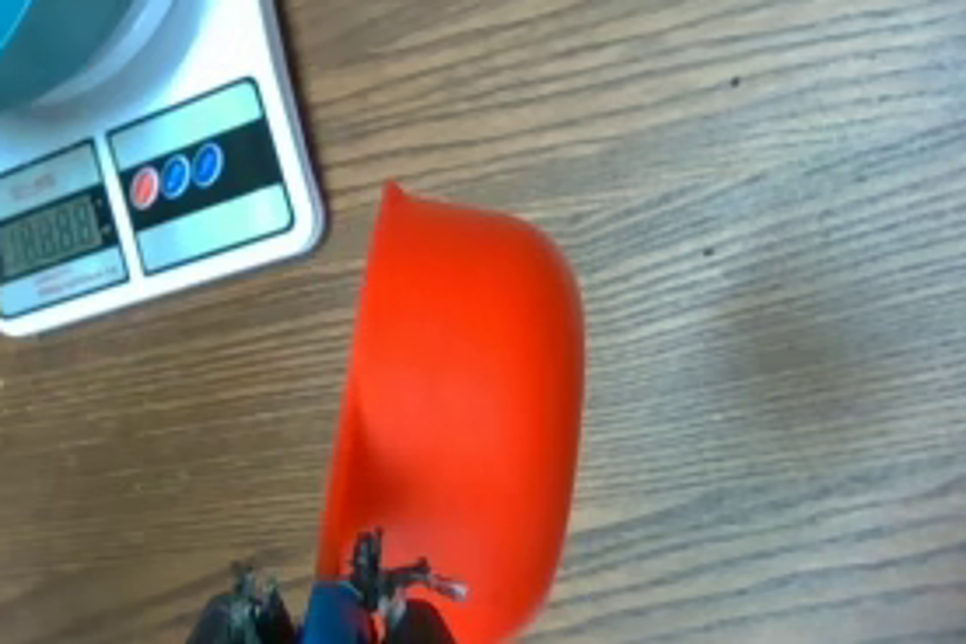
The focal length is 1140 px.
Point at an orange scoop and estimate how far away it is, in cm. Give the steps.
Position in the image: (463, 390)
Opposite edges: (345, 405), (577, 443)
Size in the image = √((577 - 345)² + (443 - 405)²) = 235 px
True size ≈ 2.9 cm
Distance from the camera = focal length × true size / size in the image = 1140 × 2.9 / 235 = 14.1 cm
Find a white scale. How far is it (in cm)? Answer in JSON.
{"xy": [138, 190], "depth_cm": 41.6}
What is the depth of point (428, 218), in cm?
15.0
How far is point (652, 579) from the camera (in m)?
0.34
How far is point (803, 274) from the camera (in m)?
0.33
